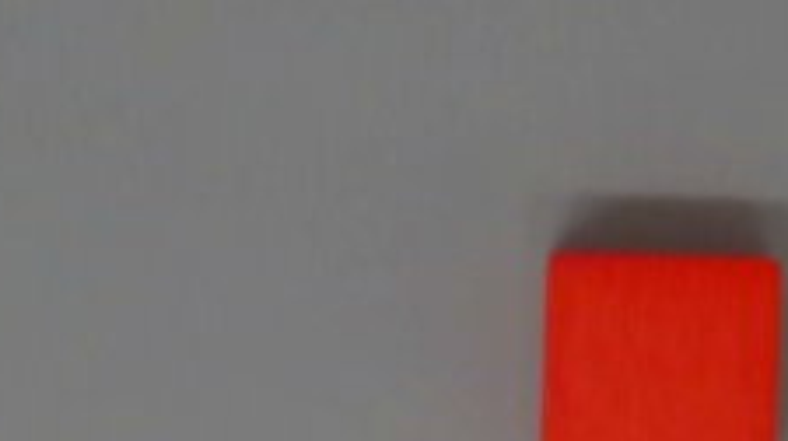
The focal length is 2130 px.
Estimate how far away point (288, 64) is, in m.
0.420
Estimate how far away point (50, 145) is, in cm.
42.1
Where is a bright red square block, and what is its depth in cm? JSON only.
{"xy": [660, 393], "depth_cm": 40.1}
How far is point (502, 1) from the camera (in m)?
0.419
